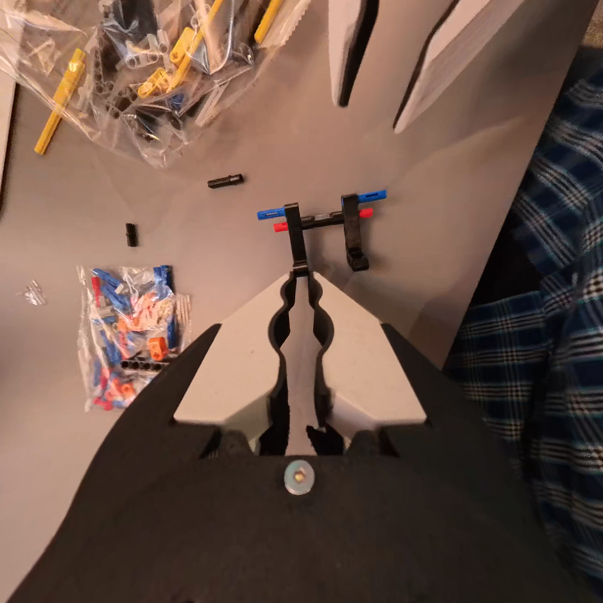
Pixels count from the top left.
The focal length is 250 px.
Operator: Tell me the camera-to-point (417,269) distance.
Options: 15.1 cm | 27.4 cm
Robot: 15.1 cm
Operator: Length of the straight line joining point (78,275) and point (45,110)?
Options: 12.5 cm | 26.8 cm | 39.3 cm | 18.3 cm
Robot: 12.5 cm
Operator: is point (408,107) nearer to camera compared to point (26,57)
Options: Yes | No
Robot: Yes
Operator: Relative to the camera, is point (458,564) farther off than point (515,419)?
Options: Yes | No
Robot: No
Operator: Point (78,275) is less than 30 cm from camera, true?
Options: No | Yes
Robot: Yes
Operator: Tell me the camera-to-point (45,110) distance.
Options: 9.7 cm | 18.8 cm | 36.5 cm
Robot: 18.8 cm
